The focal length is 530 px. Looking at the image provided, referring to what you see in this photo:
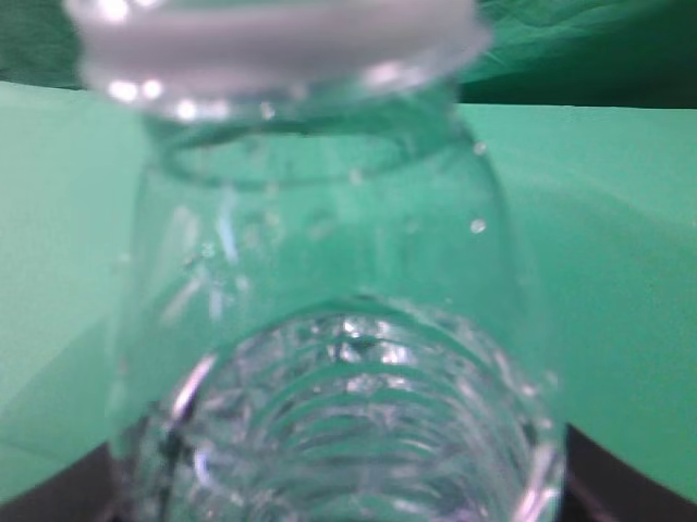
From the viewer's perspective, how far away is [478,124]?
0.39 metres

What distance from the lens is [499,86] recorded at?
43.4 cm

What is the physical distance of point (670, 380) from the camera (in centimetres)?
20.1

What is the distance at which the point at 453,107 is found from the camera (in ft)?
1.36

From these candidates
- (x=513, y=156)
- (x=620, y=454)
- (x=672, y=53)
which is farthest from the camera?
(x=672, y=53)

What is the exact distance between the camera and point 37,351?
0.832ft

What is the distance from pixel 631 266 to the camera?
25.1 centimetres

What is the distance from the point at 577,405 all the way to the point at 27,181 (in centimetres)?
39.6

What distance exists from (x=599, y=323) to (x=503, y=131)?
189 mm

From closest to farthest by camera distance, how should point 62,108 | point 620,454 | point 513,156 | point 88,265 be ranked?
point 620,454 → point 88,265 → point 513,156 → point 62,108

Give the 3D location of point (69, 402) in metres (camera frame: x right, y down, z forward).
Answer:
(-0.118, 0.068, 0.227)

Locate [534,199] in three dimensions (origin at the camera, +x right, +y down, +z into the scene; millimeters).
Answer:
(105, -24, 305)

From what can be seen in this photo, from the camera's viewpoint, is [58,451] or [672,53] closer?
[58,451]

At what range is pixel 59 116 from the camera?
0.50 meters

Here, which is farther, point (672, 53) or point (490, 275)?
point (672, 53)

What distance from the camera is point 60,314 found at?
27.3 centimetres

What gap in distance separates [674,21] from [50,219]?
1.452ft

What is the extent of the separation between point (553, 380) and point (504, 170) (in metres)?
0.16

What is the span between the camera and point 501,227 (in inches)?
11.31

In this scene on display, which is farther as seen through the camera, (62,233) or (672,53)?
(672,53)

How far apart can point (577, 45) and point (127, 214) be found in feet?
1.12

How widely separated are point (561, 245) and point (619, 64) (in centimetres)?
20.9

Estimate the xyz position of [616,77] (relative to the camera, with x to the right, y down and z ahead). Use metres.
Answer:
(0.201, -0.124, 0.406)
